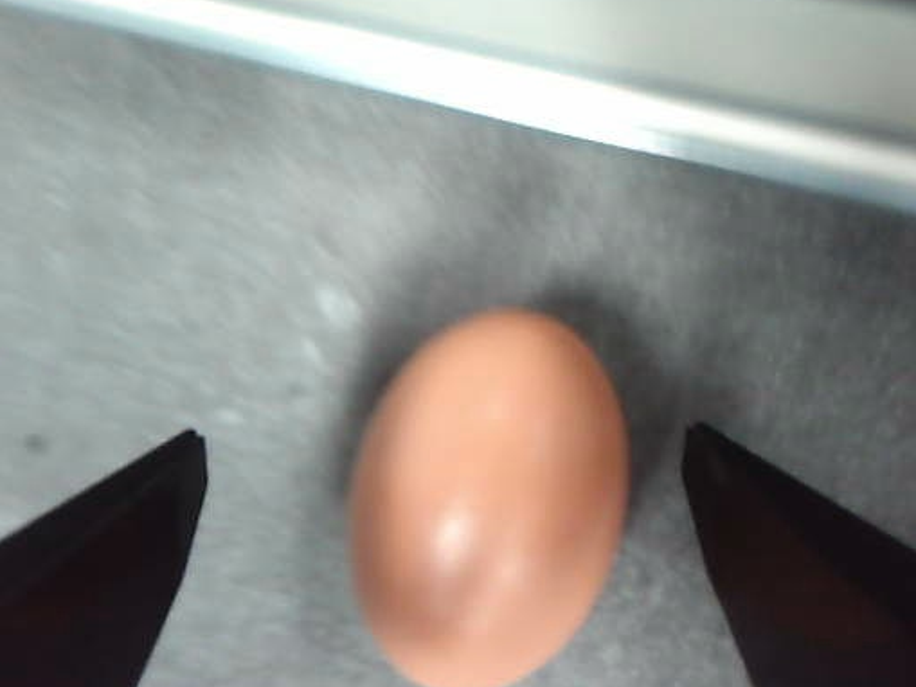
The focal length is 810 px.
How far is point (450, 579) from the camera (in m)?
0.119
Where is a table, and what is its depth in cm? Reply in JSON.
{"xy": [90, 263], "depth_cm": 17.8}
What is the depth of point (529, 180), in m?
0.165
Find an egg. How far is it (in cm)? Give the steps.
Location: (488, 500)
Edges: (348, 499), (627, 499)
Size in pixels = 627 - 348 = 279 px
Real size ≈ 4.5 cm
Depth = focal length × real size / size in pixels = 810 × 4.5 / 279 = 13.1 cm
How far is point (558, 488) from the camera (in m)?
0.122
